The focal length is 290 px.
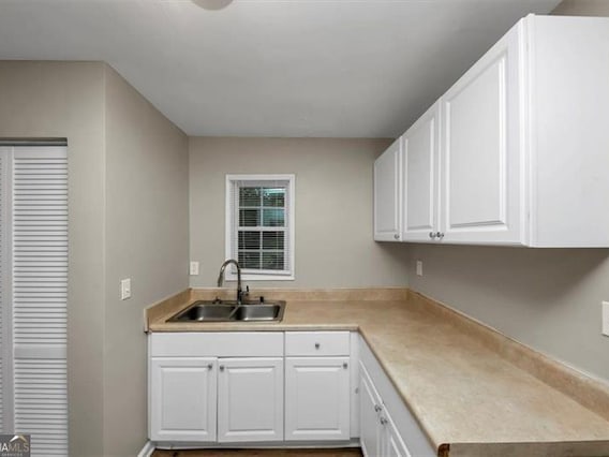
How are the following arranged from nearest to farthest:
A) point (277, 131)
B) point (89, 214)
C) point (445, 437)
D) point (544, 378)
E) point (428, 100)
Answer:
point (445, 437), point (544, 378), point (89, 214), point (428, 100), point (277, 131)

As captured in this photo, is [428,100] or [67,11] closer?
[67,11]

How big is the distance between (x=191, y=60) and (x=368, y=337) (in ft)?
5.81

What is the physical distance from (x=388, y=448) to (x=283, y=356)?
857 mm

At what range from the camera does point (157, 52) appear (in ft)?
4.64

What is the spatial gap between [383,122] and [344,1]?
50.8 inches

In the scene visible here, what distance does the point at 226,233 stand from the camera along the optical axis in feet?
8.74

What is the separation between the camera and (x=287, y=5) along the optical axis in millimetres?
1122

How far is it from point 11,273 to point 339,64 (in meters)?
2.04

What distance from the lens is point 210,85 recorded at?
1.71 m

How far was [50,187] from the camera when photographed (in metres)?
1.55

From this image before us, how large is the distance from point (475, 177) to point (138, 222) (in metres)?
1.83

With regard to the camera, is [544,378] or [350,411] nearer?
[544,378]

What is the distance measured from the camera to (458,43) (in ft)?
4.35

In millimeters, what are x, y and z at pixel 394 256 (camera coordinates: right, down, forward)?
(825, 261, 2669)

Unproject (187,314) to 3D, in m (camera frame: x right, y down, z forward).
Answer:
(-0.92, 0.68, 2.29)

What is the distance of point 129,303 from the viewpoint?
1.71 m

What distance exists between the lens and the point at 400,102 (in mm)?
1936

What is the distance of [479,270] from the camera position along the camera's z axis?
1.63 meters

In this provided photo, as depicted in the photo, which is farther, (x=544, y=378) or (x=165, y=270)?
(x=165, y=270)

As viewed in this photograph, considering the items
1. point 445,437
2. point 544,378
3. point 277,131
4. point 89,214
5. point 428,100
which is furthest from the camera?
point 277,131

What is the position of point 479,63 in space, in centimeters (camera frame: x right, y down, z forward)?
(65, -61, 107)

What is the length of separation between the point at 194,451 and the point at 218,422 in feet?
1.00
